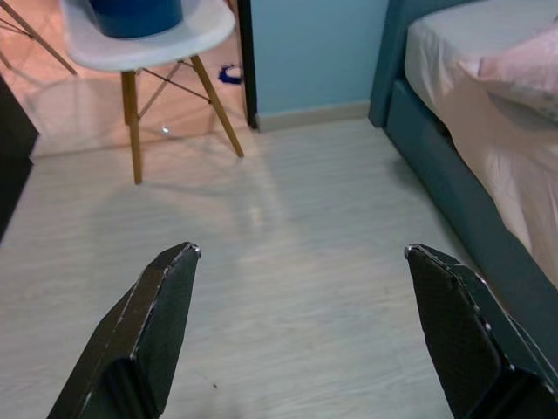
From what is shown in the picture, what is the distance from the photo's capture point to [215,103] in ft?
3.488

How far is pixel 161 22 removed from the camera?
0.875 metres

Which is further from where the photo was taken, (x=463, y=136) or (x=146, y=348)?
(x=463, y=136)

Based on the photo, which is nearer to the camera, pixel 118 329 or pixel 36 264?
pixel 118 329

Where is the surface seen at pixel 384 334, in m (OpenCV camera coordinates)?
(0.242, 0.294, 0.819)

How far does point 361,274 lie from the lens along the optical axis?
90.9 cm

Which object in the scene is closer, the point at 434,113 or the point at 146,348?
the point at 146,348

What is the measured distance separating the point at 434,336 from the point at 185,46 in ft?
2.928

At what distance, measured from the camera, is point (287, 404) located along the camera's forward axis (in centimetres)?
74.0

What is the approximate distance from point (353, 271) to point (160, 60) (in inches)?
27.49

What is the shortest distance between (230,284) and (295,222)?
0.256m

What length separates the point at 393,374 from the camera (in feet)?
2.525

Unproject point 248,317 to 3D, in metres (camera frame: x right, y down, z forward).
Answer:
(-0.078, 0.260, 0.846)

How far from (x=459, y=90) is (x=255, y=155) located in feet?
2.107

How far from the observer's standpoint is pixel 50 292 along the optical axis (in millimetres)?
872

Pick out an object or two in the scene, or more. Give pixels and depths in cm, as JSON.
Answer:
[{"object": "white chair", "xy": [157, 52], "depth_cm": 82.1}, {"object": "blue bucket", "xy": [136, 13], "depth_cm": 84.2}]

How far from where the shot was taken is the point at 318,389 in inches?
29.72

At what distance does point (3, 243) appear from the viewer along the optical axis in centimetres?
95.9
